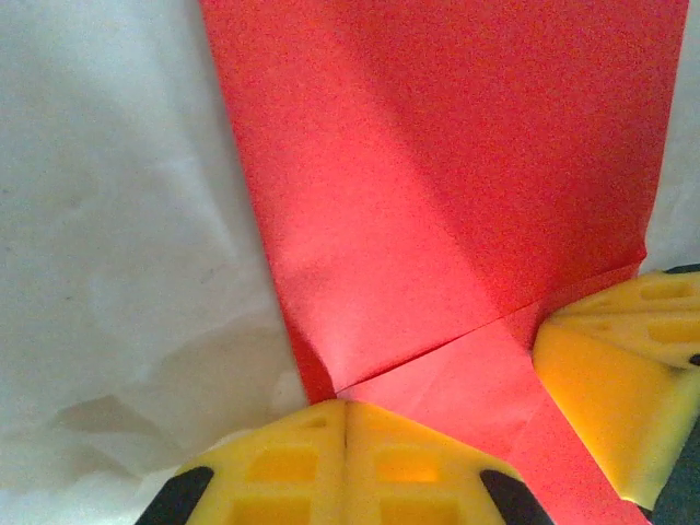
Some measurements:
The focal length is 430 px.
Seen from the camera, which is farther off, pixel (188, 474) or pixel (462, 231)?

pixel (462, 231)

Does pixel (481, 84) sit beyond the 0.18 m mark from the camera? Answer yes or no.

no

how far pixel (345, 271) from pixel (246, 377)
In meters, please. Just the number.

0.027

